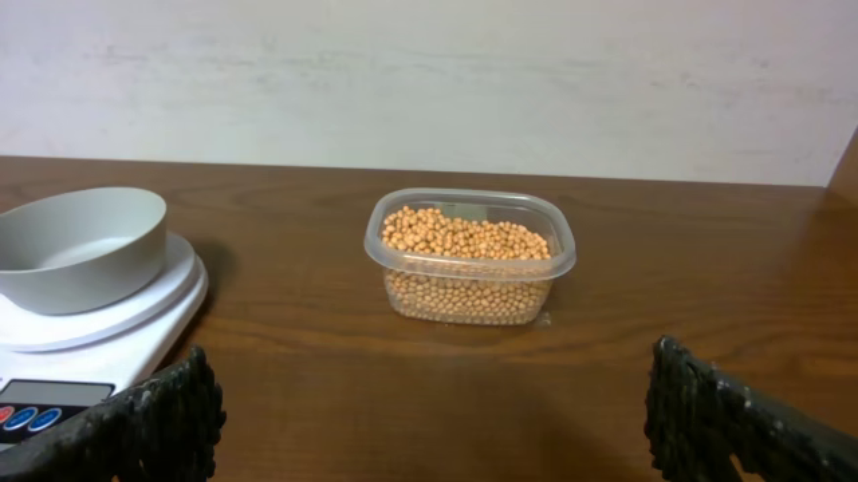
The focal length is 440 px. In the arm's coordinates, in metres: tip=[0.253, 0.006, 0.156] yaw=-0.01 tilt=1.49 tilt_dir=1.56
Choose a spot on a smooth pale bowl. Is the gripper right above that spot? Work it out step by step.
Smooth pale bowl: at (85, 236)
Where the gripper would land: below the image
Error right in the image ≈ -0.276 m
Error up in the image ≈ 0.241 m
Image right, in the arm's axes = (cos(yaw), sin(yaw)) = (cos(-0.01), sin(-0.01)) = (1.000, -0.010)
Image up, in the arm's axes = (-sin(yaw), cos(yaw)) = (0.010, 1.000)
Move = error right × image right + error up × image up = -0.276 × (1.000, -0.010) + 0.241 × (0.010, 1.000) = (-0.274, 0.244) m
Goal = tip + move = (0.253, 0.006) + (-0.274, 0.244) = (-0.021, 0.250) m
Length of the move = √((-0.274)² + 0.244²) = 0.367 m
Lined up (within 0.02 m)? 0.367 ≥ 0.02, so no
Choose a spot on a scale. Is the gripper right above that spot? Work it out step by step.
Scale: at (75, 356)
Where the gripper would land: below the image
Error right in the image ≈ -0.231 m
Error up in the image ≈ 0.146 m
Image right, in the arm's axes = (cos(yaw), sin(yaw)) = (cos(-0.01), sin(-0.01)) = (1.000, -0.010)
Image up, in the arm's axes = (-sin(yaw), cos(yaw)) = (0.010, 1.000)
Move = error right × image right + error up × image up = -0.231 × (1.000, -0.010) + 0.146 × (0.010, 1.000) = (-0.230, 0.148) m
Goal = tip + move = (0.253, 0.006) + (-0.230, 0.148) = (0.023, 0.154) m
Length of the move = √((-0.230)² + 0.148²) = 0.274 m
Lined up (within 0.02 m)? 0.274 ≥ 0.02, so no
